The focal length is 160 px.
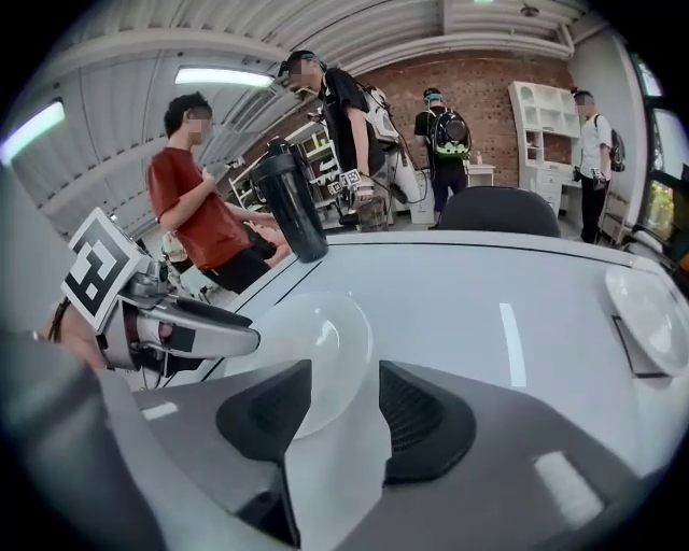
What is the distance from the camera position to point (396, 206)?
270.2 centimetres

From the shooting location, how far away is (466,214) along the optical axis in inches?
18.48

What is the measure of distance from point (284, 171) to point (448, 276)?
265mm

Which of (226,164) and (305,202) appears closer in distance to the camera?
(305,202)

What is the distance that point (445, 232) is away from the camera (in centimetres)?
24.2

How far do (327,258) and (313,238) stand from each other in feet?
0.15

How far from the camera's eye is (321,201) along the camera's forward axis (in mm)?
3156

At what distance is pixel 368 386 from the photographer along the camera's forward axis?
0.359 feet

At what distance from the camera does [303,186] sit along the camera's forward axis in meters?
0.24

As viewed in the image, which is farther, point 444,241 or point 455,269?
point 444,241

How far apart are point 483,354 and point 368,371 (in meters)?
0.09

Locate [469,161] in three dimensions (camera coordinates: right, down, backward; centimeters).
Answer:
(177.3, -167.5, -164.1)

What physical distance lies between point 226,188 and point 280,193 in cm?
568.1

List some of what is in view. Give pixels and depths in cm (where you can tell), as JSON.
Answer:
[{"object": "plate", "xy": [313, 335], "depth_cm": 16.6}, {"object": "office chair", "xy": [501, 210]}, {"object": "black shaker bottle", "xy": [293, 206], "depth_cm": 24.4}]

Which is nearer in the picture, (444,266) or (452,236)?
(444,266)

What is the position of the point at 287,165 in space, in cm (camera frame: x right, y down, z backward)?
(-8.3, -17.3, -20.6)

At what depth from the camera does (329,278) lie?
246 millimetres

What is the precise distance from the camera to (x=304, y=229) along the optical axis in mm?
269
